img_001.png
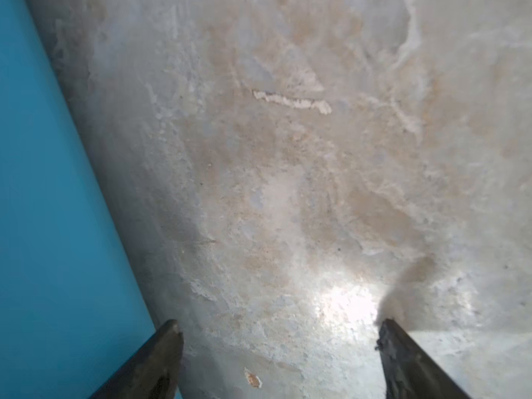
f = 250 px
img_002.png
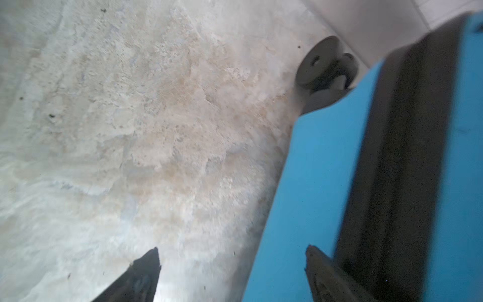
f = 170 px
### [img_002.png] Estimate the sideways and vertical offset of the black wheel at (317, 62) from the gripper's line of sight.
The move is 10cm right and 9cm up.

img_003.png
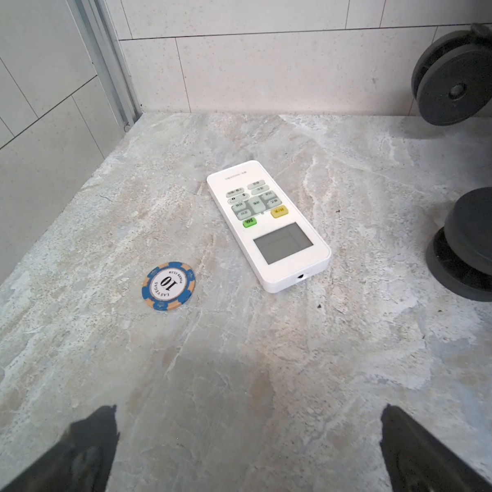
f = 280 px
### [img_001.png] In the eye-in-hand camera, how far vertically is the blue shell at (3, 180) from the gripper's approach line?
Jog 5cm up.

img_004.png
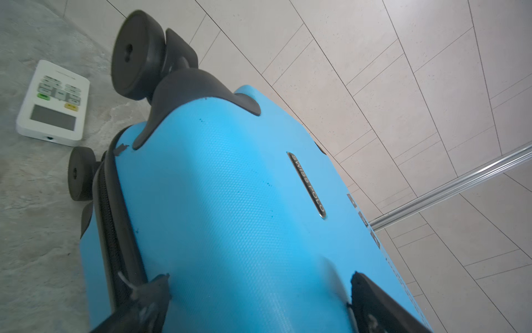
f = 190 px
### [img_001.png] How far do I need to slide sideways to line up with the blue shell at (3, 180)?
It's 8cm left.

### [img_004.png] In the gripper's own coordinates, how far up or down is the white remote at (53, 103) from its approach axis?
6cm up in the tool frame.

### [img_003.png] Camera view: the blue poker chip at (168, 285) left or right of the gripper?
Left, that's it.

